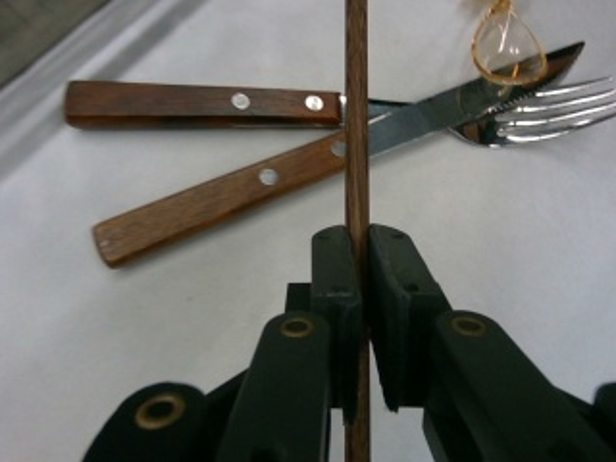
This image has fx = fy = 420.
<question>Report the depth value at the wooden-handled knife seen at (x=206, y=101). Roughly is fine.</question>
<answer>0.15 metres</answer>
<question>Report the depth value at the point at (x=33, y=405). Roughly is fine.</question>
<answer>0.14 metres</answer>
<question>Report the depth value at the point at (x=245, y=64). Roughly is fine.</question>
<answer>0.17 metres</answer>
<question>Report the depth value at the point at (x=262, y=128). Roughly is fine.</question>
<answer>0.16 metres</answer>
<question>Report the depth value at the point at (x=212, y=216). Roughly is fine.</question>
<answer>0.14 metres</answer>
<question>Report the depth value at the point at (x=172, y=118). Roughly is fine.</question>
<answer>0.15 metres</answer>
